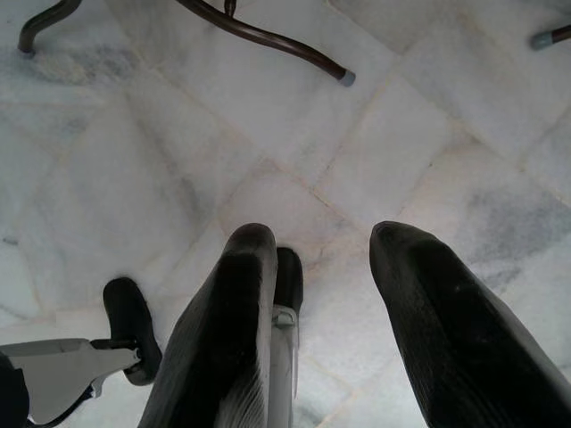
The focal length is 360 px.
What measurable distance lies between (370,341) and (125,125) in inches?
23.23

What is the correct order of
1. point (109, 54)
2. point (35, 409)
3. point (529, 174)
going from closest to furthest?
point (35, 409) → point (529, 174) → point (109, 54)

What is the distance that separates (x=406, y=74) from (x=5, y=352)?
67.8 centimetres

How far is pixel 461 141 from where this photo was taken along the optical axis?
623mm

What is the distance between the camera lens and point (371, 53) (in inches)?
25.13

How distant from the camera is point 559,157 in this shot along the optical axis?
0.612m

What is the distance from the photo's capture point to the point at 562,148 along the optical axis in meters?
0.612

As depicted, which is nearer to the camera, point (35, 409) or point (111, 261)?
point (35, 409)

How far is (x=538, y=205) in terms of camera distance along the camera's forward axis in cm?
61.2

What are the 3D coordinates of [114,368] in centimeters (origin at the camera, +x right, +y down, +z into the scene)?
(-24.3, 22.0, 50.7)

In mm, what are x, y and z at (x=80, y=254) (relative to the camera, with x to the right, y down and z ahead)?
(-382, 77, 664)

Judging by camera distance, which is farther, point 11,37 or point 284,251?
point 11,37

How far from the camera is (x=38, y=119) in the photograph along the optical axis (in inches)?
26.70

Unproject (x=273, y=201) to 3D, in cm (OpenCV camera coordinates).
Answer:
(-2.4, -1.9, 64.3)

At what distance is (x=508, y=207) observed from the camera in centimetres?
61.6

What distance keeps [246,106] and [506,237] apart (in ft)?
1.665

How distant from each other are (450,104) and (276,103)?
30.6 cm

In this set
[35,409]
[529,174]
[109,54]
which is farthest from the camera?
[109,54]

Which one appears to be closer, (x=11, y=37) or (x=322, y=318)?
(x=322, y=318)

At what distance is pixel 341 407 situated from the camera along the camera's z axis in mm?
622

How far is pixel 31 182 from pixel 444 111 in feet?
2.526

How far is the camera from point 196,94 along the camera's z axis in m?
0.658

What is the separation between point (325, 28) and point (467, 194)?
0.389 metres
